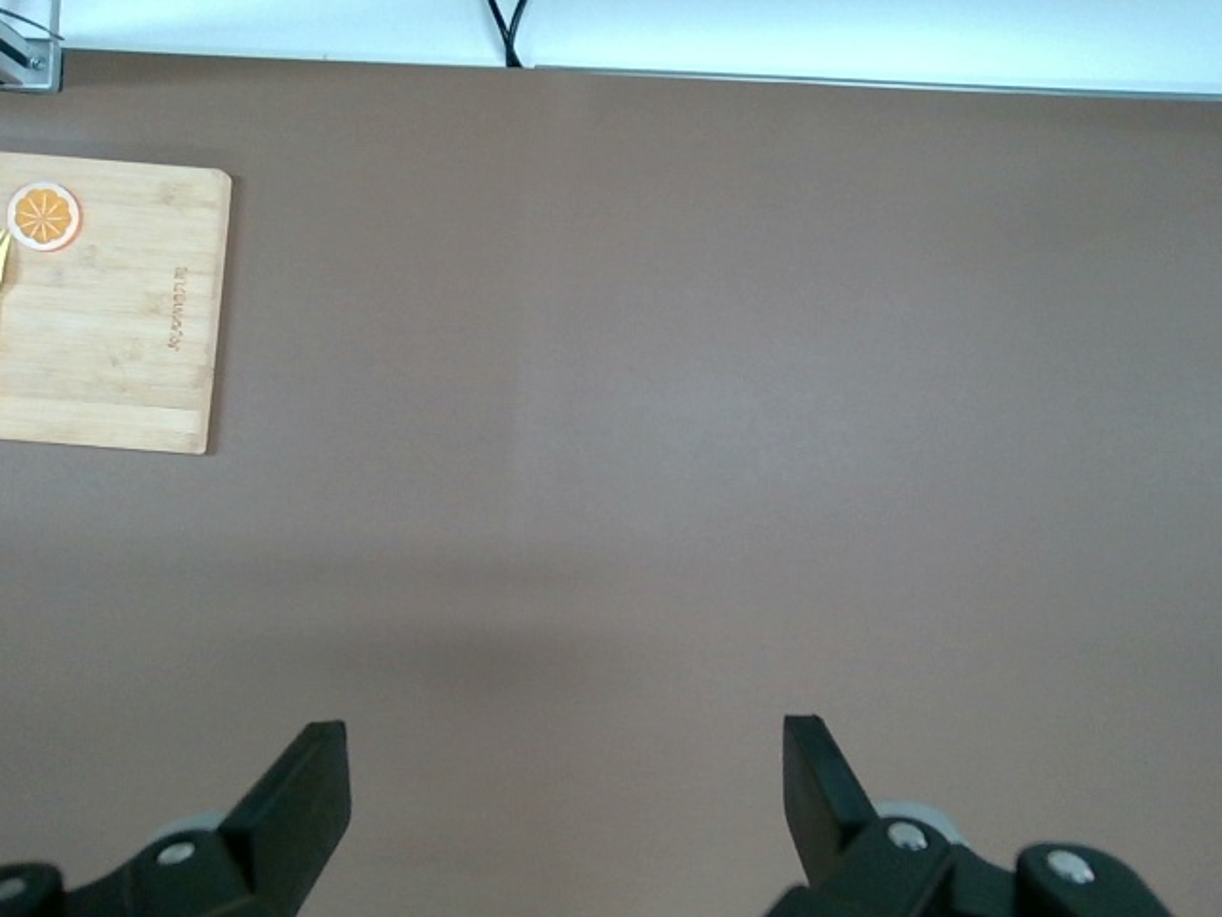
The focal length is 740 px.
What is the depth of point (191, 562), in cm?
62.0
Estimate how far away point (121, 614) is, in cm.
61.9
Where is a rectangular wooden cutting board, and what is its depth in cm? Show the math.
Location: (107, 316)
Endpoints: (94, 444), (116, 164)
Size in the image = √((116 − 94)² + (444 − 164)²) = 281 px
Actual size ≈ 23.7 cm
Distance = focal length × actual size ÷ size in the image = 740 × 23.7 ÷ 281 = 62.4 cm
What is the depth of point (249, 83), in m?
0.629
